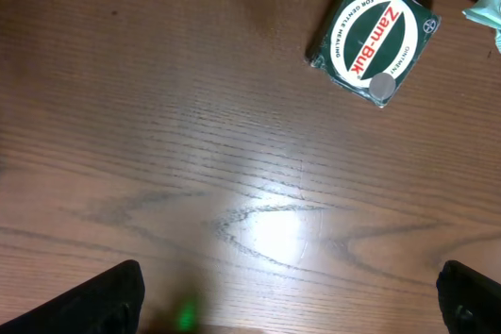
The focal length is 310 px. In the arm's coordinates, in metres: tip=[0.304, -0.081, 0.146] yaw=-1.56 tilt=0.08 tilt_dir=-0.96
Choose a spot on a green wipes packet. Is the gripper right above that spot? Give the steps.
Green wipes packet: at (378, 31)
Where the gripper would land: (274, 133)
Error right in the picture ≈ 0.060 m
Error up in the picture ≈ 0.072 m
Picture right, in the arm's axes = (cos(yaw), sin(yaw)) = (cos(-1.56), sin(-1.56)) = (0.011, -1.000)
Picture up, in the arm's axes = (-sin(yaw), cos(yaw)) = (1.000, 0.011)
Move = error right · picture right + error up · picture up = 0.060 · (0.011, -1.000) + 0.072 · (1.000, 0.011) = (0.073, -0.059) m
Goal = tip + move = (0.304, -0.081) + (0.073, -0.059) = (0.377, -0.140) m
Distance to move = √(0.073² + (-0.059)²) = 0.094 m
Lined up (within 0.02 m)? 0.094 ≥ 0.02, so no
